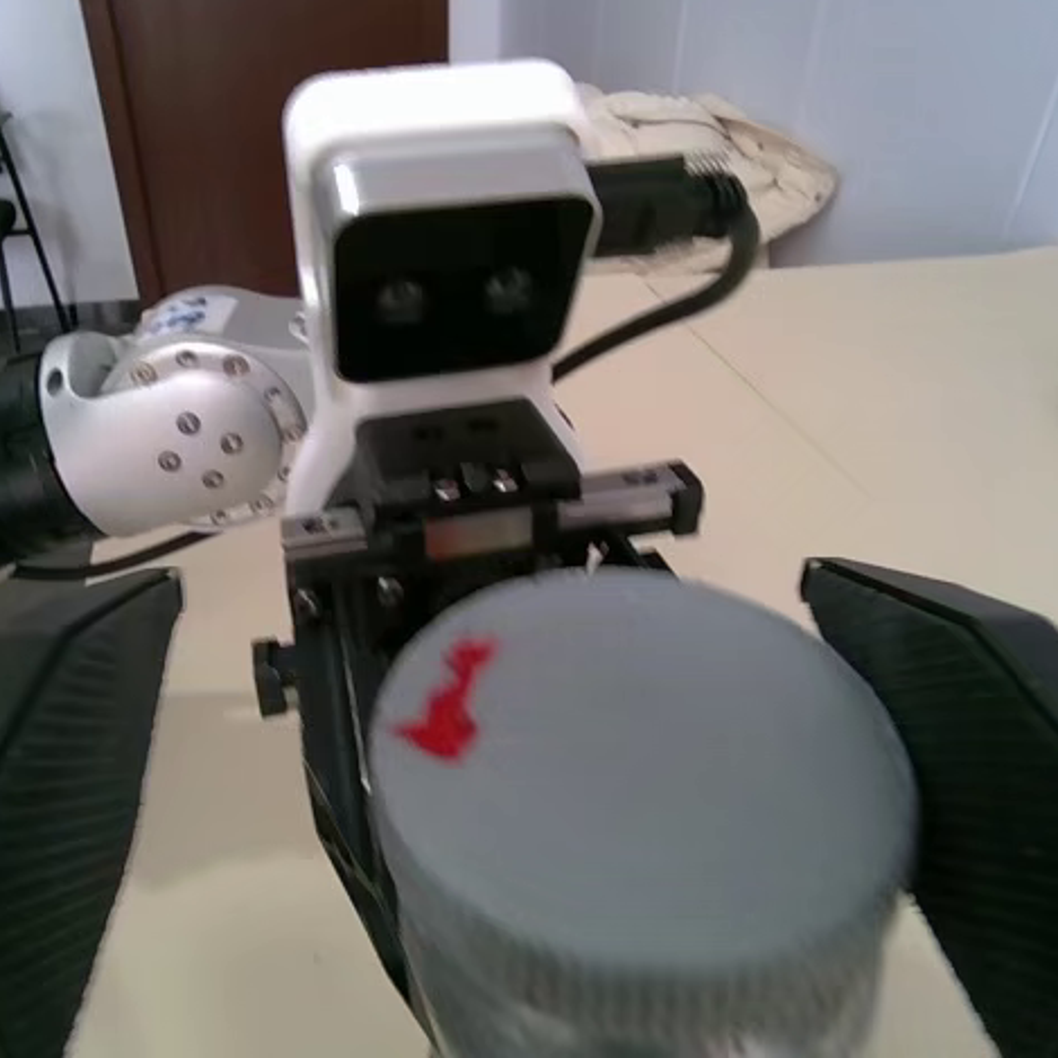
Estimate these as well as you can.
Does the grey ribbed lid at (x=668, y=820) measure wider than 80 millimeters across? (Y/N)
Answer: N
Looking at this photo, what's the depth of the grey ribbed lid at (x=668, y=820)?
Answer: 72 millimeters
